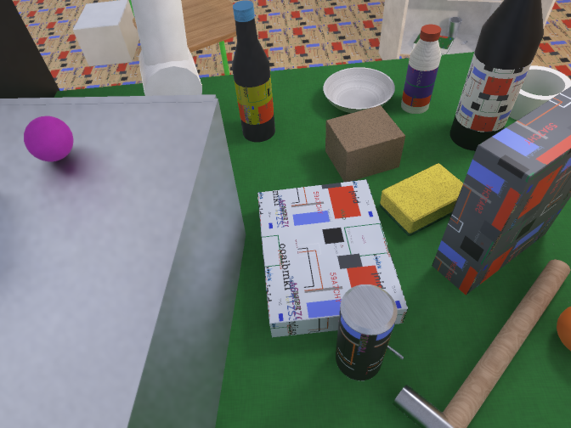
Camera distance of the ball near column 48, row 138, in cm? 38.1cm
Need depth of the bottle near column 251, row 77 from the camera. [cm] 67.5cm
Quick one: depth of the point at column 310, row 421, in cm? 48.2cm
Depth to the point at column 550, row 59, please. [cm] 231.5cm
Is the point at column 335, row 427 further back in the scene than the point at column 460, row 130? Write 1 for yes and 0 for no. 0
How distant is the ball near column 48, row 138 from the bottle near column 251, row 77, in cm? 36.5cm
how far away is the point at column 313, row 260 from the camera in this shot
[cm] 56.6cm
